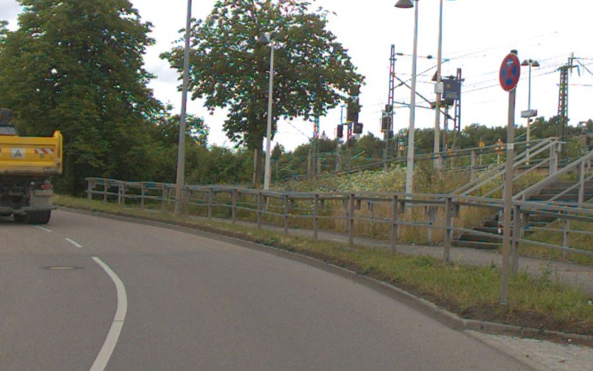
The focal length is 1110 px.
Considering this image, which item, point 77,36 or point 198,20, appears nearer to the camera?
point 198,20

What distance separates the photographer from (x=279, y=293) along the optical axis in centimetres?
1570

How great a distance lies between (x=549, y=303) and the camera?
1177 centimetres

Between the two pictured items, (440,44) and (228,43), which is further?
(228,43)

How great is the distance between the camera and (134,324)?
12396mm

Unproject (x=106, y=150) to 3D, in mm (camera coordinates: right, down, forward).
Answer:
(-9062, -1606, 53915)

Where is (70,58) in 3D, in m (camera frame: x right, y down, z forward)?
(-10.67, -5.74, 53.46)

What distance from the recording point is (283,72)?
140 feet

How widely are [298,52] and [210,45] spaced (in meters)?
3.38

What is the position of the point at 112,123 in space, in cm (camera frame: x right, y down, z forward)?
(-877, -281, 5397)

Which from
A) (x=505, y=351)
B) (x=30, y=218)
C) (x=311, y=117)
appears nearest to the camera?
(x=505, y=351)

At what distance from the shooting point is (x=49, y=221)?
3413cm

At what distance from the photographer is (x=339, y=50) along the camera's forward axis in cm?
4310

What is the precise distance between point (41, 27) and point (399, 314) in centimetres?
4524

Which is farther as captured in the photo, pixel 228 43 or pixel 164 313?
pixel 228 43

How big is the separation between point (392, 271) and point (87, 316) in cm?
504

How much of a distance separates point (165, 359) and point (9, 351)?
1626 mm

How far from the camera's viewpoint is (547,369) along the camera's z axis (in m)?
9.35

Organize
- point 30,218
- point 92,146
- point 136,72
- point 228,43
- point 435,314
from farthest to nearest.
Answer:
point 136,72
point 92,146
point 228,43
point 30,218
point 435,314

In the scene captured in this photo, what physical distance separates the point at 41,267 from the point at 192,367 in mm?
10886

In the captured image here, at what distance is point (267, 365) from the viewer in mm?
9807

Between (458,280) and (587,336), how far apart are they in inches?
155

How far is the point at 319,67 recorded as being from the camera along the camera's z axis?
42313mm
